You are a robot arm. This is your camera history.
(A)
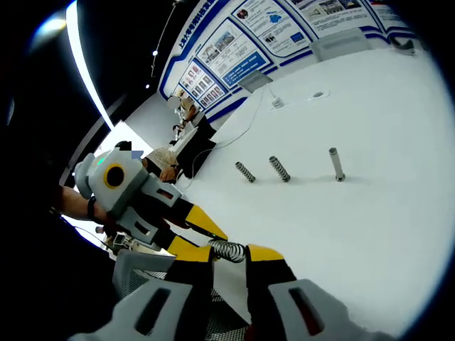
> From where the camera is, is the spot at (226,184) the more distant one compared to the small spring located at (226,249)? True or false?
true
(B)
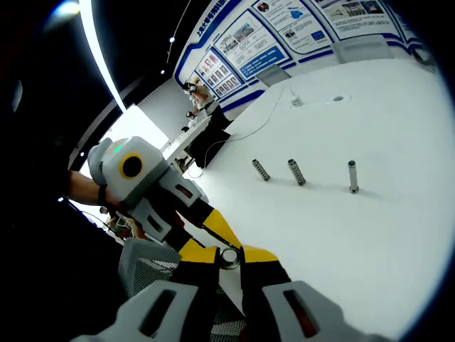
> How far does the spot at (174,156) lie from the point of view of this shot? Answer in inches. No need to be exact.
Estimated at 76 in.
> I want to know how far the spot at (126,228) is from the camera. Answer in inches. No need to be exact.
Depth: 112 in.
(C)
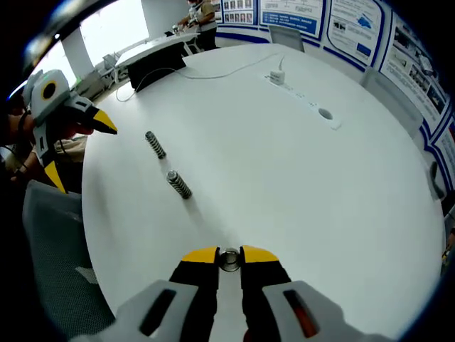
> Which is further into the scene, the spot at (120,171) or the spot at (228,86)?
That's the spot at (228,86).
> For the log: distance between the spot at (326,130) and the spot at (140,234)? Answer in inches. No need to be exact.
About 16 in.
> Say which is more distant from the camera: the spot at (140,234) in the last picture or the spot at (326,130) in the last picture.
It would be the spot at (326,130) in the last picture.
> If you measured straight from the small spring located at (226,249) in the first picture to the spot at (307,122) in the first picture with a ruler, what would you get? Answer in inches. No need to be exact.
Somewhere around 15 in.
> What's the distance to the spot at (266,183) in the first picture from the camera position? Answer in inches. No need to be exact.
I'd say 12 in.
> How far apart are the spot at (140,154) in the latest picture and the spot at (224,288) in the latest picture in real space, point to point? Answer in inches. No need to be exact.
Approximately 10 in.
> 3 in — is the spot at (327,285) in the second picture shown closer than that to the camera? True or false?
false
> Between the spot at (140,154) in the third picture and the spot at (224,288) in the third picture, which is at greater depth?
The spot at (140,154) in the third picture is deeper.
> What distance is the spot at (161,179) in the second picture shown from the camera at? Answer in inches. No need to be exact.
Depth: 7 in.
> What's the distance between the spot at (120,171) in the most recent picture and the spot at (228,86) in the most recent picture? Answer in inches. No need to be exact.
Straight line: 13 in.
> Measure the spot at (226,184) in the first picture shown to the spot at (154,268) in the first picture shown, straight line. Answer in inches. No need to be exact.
That's roughly 11 in.
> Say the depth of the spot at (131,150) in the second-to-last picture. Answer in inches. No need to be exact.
Its depth is about 5 in.
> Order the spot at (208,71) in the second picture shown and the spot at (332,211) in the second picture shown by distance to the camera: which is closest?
It's the spot at (332,211) in the second picture shown.
